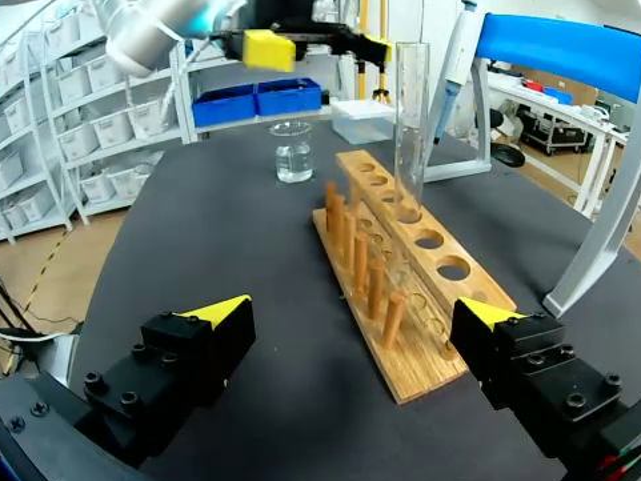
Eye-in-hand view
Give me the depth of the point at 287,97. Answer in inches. Its depth is about 61.9 in.
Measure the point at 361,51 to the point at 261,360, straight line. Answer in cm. Roughly 27.9 cm in a straight line.
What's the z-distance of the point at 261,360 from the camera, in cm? Roughly 21.2 cm from the viewpoint.
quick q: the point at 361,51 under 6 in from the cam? no
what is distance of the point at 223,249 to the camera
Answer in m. It's roughly 0.323 m from the lens.
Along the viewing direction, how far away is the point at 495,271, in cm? Around 25.6 cm.
